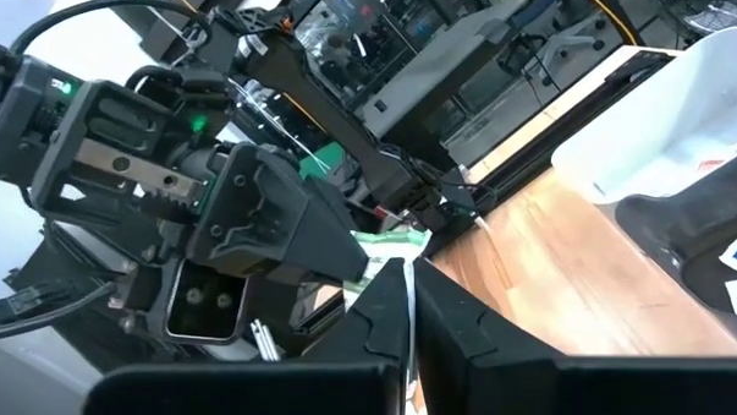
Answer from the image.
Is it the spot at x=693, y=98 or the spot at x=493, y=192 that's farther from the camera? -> spot at x=493, y=192
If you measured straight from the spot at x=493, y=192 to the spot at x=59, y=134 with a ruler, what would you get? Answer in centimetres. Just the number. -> 55.5
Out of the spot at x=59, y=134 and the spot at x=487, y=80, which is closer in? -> spot at x=59, y=134
